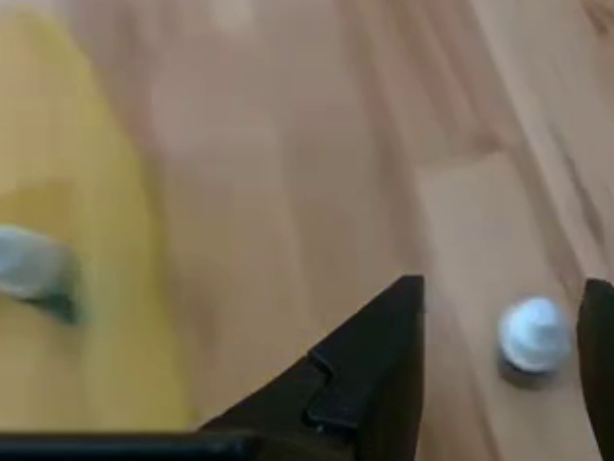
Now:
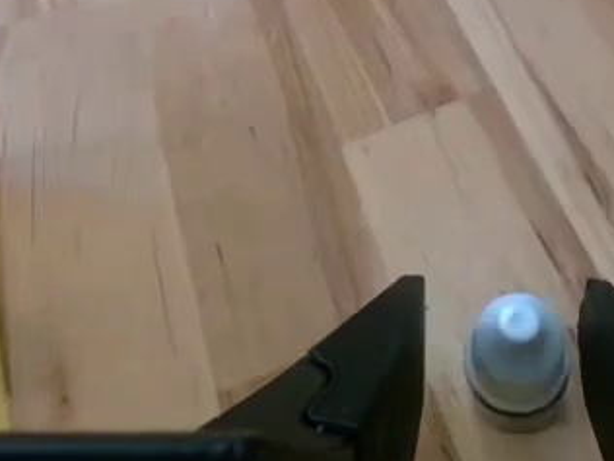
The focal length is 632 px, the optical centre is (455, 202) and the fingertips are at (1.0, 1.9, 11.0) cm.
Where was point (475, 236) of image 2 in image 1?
[507, 255]
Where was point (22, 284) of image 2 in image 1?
[176, 248]
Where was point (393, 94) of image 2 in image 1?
[454, 138]
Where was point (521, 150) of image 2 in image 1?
[544, 195]
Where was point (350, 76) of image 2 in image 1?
[424, 121]
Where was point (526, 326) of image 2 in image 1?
[546, 316]
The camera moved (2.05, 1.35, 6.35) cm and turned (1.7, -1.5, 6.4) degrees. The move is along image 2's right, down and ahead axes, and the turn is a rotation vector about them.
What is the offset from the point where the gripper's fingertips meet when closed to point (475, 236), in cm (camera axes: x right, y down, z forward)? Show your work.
In image 1: (507, 255)
Lens distortion: small
With the camera's turn undone = (507, 255) rotated by (-1.7, 1.5, -6.4) degrees = (531, 267)
Shift in x = 531 - 475 = 56 px
Pixels from centre = 531 - 455 = 76 px
Depth = (focal length * move right - pixels from centre * move ahead) / shift = (632 * 2.05 - 76 * 6.35) / 56 = (1295.6 - 482.6) / 56 = 813 / 56 = 14.5 cm
Right of the camera = (x - centre x) * depth / focal length = (475 - 455) * 14.5 / 632 = 0.5 cm
Down from the camera = (y - centre y) * depth / focal length = (236 - 202) * 14.5 / 632 = 0.8 cm
From the fingertips = (right, down, depth) - fingertips = (0.5, 0.8, 14.5) - (1.0, 1.9, 11.0) = (-0.5, -1.1, 3.5) cm
Would closing now pinch that exact spot? no
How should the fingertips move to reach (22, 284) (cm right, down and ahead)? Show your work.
In image 1: (176, 248)
Lens distortion: small
With the camera's turn undone = (176, 248) rotated by (-1.7, 1.5, -6.4) degrees = (202, 296)
Shift in x = 202 - 22 = 180 px
Pixels from centre = 202 - 455 = -253 px
Depth = (focal length * move right - pixels from centre * move ahead) / shift = (632 * 2.05 - (-253) * 6.35) / 180 = (1295.6 - (-1606.55)) / 180 = 2902.15 / 180 = 16.1 cm
Right of the camera: about -11.2 cm
Down from the camera: about 2.1 cm
From the fingertips = (right, down, depth) - fingertips = (-11.2, 2.1, 16.1) - (1.0, 1.9, 11.0) = (-12.2, 0.2, 5.1) cm
Would closing now pinch that exact spot? no
